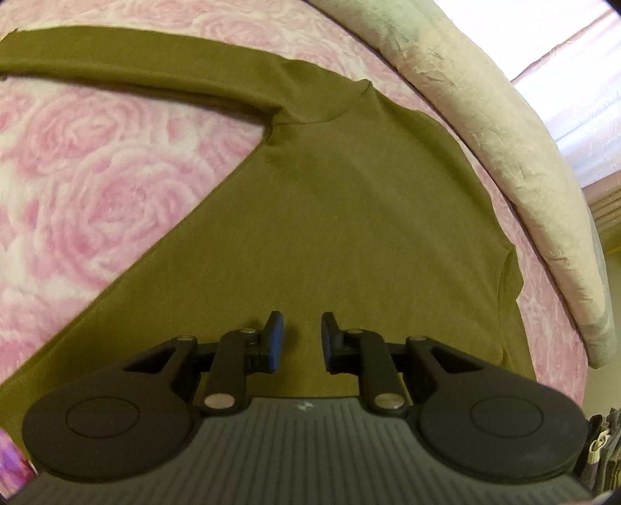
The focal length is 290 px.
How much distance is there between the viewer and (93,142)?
0.167 m

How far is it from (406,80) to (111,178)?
493 mm

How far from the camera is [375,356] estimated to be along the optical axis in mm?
85

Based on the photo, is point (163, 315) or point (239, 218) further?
point (239, 218)

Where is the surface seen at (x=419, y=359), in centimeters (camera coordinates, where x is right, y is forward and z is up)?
(3.5, 8.1, -3.4)

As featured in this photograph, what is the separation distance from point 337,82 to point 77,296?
1.082ft

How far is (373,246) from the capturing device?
0.816ft

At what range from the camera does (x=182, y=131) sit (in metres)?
0.209

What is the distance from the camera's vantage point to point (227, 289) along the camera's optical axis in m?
0.181

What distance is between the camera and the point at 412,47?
1.276ft

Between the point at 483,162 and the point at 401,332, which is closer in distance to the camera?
the point at 401,332

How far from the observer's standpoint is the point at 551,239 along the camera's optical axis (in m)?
0.455

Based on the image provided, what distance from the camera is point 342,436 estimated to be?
5.0cm

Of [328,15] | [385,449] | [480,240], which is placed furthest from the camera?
[328,15]

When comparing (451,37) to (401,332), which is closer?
(401,332)

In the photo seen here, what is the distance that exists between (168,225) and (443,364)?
0.178 metres

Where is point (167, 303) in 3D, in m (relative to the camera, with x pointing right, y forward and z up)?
(-0.084, 0.160, -0.033)

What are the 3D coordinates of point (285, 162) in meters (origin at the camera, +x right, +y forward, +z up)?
(-0.017, 0.234, 0.072)

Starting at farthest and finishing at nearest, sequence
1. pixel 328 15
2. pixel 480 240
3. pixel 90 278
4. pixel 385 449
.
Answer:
pixel 328 15 > pixel 480 240 > pixel 90 278 > pixel 385 449

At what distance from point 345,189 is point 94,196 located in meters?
0.206

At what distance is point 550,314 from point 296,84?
66.7 cm

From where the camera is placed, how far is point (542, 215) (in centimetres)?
44.3

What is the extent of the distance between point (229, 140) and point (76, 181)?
131 millimetres
